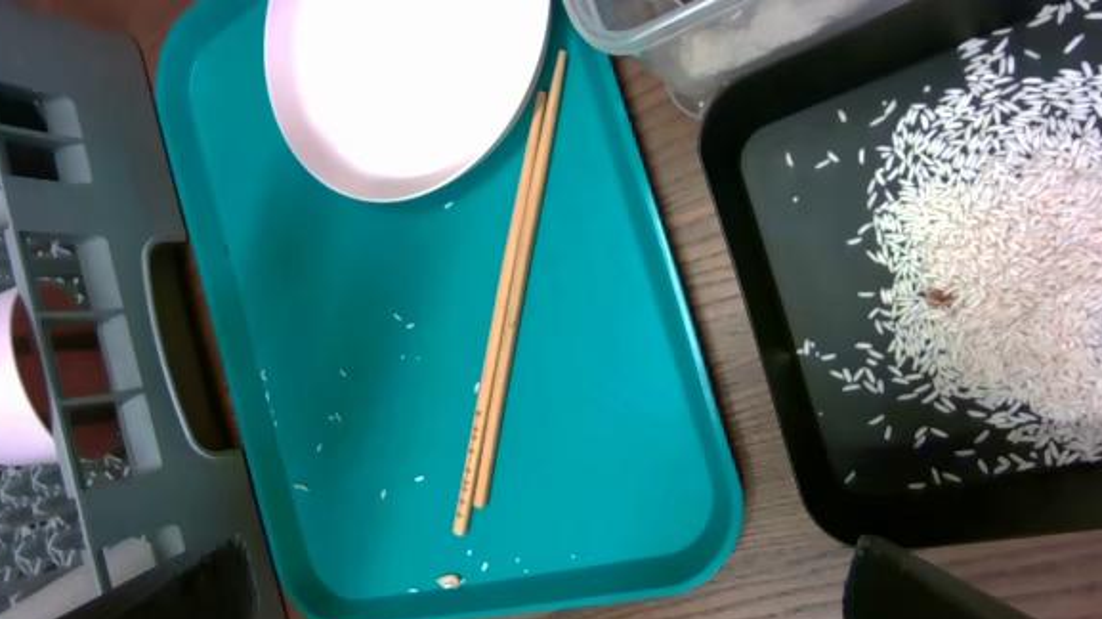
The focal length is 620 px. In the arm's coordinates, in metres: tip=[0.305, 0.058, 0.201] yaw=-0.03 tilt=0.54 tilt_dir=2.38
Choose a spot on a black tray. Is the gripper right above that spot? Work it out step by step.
Black tray: at (1083, 495)
Going straight down, the gripper lands at: (734, 386)
Gap right in the image ≈ 0.127 m
Gap up in the image ≈ -0.030 m
Image right, in the arm's axes = (cos(yaw), sin(yaw)) = (cos(-0.03), sin(-0.03)) = (1.000, -0.030)
Image up, in the arm's axes = (-sin(yaw), cos(yaw)) = (0.030, 1.000)
Move = gap right * image right + gap up * image up = 0.127 * (1.000, -0.030) + (-0.030) * (0.030, 1.000) = (0.126, -0.034) m
New position = tip + move = (0.305, 0.058) + (0.126, -0.034) = (0.431, 0.024) m
Length of the move = sqrt(0.126^2 + (-0.034)^2) = 0.131 m
Lined up (within 0.02 m)? 0.131 >= 0.02, so no
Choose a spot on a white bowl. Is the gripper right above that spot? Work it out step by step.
White bowl: at (402, 77)
Going straight down, the gripper lands at: (734, 386)
Gap right in the image ≈ -0.184 m
Gap up in the image ≈ 0.163 m
Image right, in the arm's axes = (cos(yaw), sin(yaw)) = (cos(-0.03), sin(-0.03)) = (1.000, -0.030)
Image up, in the arm's axes = (-sin(yaw), cos(yaw)) = (0.030, 1.000)
Move = gap right * image right + gap up * image up = -0.184 * (1.000, -0.030) + 0.163 * (0.030, 1.000) = (-0.179, 0.169) m
New position = tip + move = (0.305, 0.058) + (-0.179, 0.169) = (0.126, 0.227) m
Length of the move = sqrt((-0.179)^2 + 0.169^2) = 0.246 m
Lined up (within 0.02 m)? 0.246 >= 0.02, so no
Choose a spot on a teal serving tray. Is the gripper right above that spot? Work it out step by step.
Teal serving tray: at (350, 285)
Going straight down, the gripper lands at: (734, 386)
Gap right in the image ≈ -0.224 m
Gap up in the image ≈ 0.046 m
Image right, in the arm's axes = (cos(yaw), sin(yaw)) = (cos(-0.03), sin(-0.03)) = (1.000, -0.030)
Image up, in the arm's axes = (-sin(yaw), cos(yaw)) = (0.030, 1.000)
Move = gap right * image right + gap up * image up = -0.224 * (1.000, -0.030) + 0.046 * (0.030, 1.000) = (-0.223, 0.053) m
New position = tip + move = (0.305, 0.058) + (-0.223, 0.053) = (0.082, 0.111) m
Length of the move = sqrt((-0.223)^2 + 0.053^2) = 0.229 m
Lined up (within 0.02 m)? 0.229 >= 0.02, so no
